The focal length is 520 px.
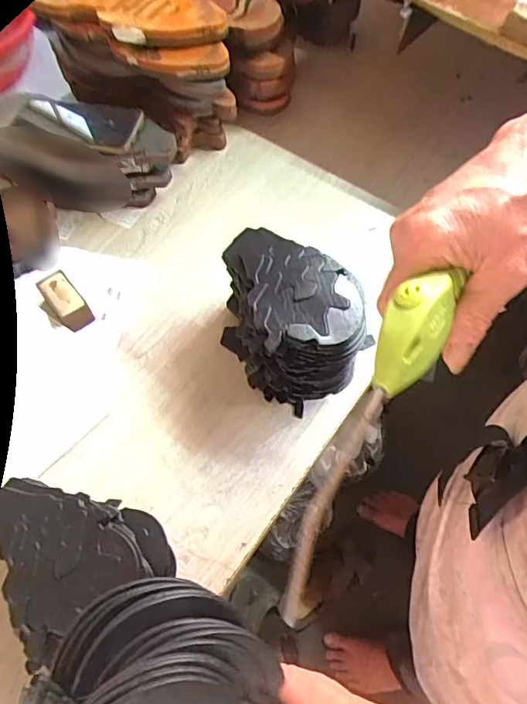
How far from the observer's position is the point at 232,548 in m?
0.499

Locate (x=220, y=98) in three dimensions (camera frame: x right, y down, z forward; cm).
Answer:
(-5.8, -34.4, 70.6)

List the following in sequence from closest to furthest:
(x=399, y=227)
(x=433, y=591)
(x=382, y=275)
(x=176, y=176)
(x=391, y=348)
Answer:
(x=391, y=348), (x=399, y=227), (x=433, y=591), (x=382, y=275), (x=176, y=176)

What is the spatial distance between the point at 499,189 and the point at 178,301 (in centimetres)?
44.4

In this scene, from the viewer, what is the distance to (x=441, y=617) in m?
0.497

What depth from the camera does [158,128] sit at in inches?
26.59

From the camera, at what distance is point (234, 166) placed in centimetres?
76.1

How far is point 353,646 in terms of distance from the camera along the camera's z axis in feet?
3.536

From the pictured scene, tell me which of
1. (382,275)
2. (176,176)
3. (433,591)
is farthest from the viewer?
(176,176)

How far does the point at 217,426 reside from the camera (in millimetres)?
566

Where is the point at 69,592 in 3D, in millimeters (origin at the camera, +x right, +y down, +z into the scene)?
(-156, 193, 417)

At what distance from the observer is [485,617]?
1.302 feet

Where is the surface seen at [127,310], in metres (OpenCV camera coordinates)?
(-0.169, -0.051, 0.643)

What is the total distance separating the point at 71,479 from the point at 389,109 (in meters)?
0.685

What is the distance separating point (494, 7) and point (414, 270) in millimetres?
509

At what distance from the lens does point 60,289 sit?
0.618 meters

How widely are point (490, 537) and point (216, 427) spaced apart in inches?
11.46

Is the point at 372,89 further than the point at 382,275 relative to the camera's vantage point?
Yes

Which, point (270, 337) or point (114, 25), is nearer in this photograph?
point (270, 337)

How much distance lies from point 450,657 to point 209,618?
1.190 feet

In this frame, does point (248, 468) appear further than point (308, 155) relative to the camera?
No

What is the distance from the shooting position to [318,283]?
500 millimetres

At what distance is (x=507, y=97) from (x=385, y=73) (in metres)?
0.188
